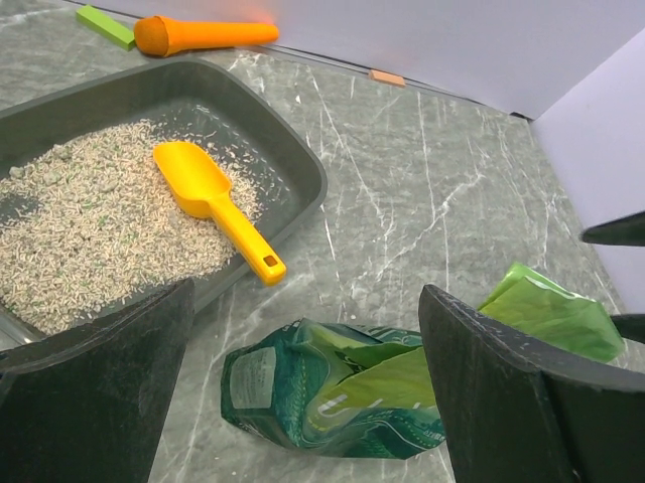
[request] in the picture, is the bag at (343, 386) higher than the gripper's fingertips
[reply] no
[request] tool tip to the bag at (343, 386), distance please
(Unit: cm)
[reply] approximately 9.1 centimetres
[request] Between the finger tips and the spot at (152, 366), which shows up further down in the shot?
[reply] the spot at (152, 366)
